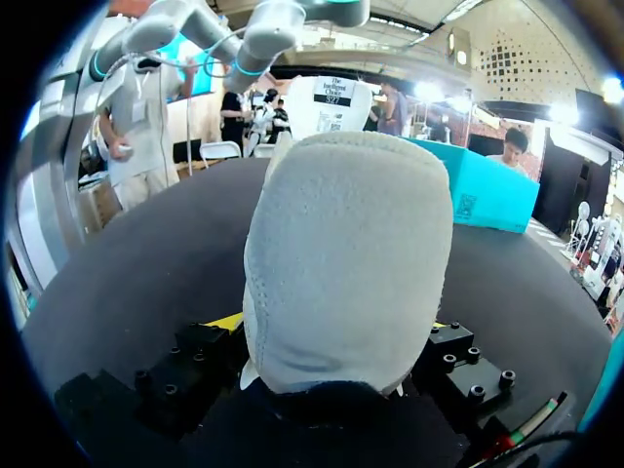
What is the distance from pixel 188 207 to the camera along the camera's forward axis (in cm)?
30.7

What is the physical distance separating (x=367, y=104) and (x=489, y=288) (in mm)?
235

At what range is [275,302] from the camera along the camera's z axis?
0.054 meters

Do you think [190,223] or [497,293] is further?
[190,223]

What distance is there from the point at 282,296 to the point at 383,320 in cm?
2.9

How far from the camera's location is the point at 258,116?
249.5 cm

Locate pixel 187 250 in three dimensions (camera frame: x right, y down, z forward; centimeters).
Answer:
(-16.0, 1.2, 19.9)

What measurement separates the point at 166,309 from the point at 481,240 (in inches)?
17.30

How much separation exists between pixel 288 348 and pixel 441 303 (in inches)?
6.36

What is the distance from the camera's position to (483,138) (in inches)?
149.25

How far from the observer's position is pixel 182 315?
0.125 m

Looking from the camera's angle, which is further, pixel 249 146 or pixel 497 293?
pixel 249 146

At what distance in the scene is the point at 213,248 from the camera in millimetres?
209

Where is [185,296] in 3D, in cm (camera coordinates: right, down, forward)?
(-12.0, 4.9, 14.2)

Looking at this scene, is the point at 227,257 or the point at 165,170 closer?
the point at 227,257

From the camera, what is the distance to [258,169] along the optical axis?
1.938 ft

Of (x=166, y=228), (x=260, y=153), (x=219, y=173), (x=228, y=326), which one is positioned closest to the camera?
(x=228, y=326)

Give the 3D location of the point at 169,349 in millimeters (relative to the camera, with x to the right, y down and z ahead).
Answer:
(-109, 76, 96)

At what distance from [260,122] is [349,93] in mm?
3116

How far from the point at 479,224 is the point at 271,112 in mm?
3068

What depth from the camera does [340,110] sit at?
15.5 centimetres

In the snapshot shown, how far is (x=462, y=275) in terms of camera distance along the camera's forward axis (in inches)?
7.79

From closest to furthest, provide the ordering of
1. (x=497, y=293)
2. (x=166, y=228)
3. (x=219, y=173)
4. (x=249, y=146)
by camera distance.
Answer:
(x=497, y=293), (x=166, y=228), (x=219, y=173), (x=249, y=146)
